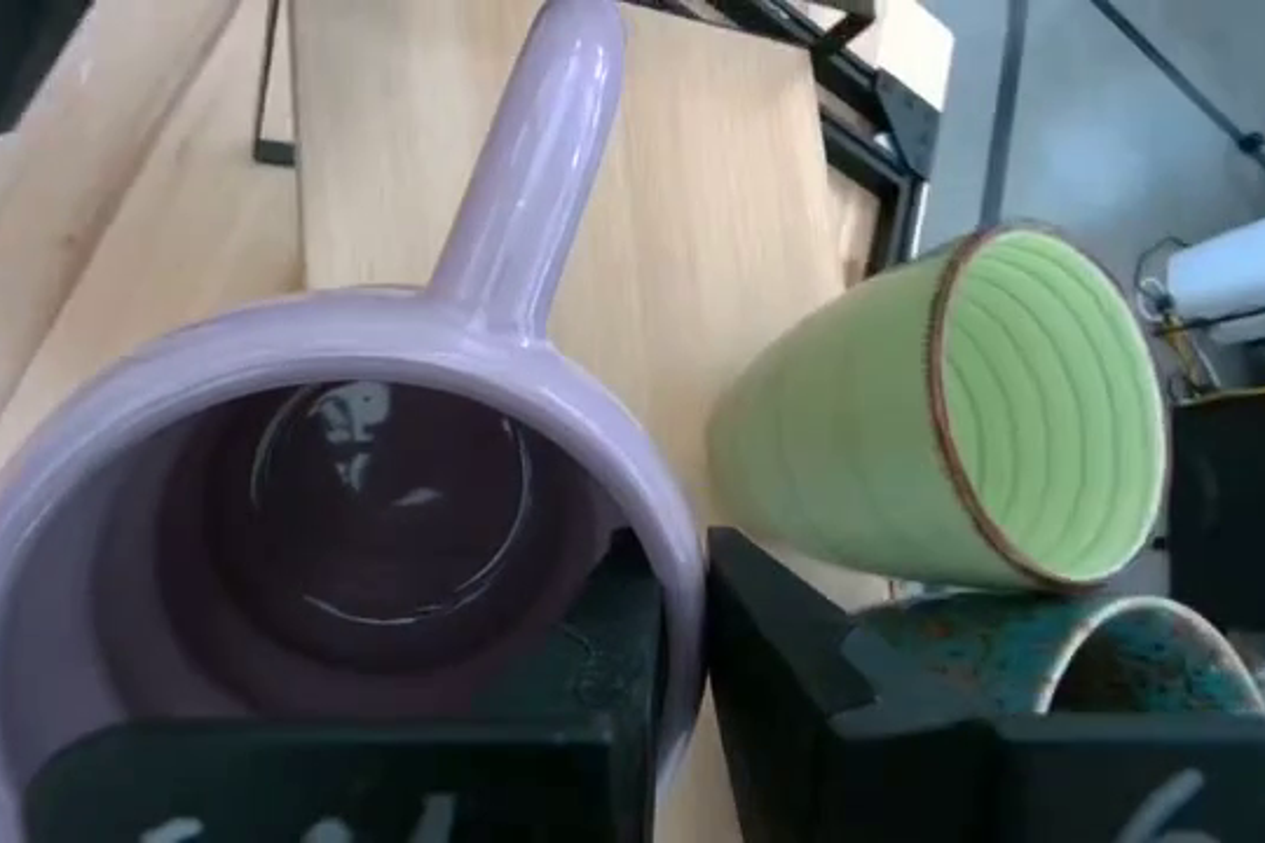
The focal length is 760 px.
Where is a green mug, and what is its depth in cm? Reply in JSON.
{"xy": [940, 436], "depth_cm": 15.4}
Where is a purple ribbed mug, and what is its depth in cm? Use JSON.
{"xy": [296, 523], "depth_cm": 13.4}
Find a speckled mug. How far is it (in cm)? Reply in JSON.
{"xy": [987, 654], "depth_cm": 15.7}
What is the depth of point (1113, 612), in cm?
15.7
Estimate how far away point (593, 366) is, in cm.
23.8
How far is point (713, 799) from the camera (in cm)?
23.2
